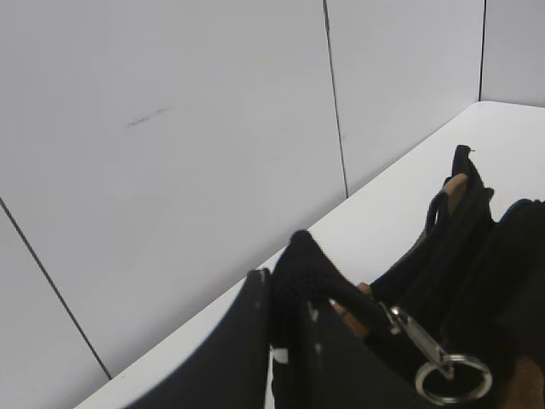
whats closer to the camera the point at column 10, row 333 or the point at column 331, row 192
point at column 10, row 333
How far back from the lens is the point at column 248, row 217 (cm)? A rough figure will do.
48
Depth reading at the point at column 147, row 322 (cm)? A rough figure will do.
42
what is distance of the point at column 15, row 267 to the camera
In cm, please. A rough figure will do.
32
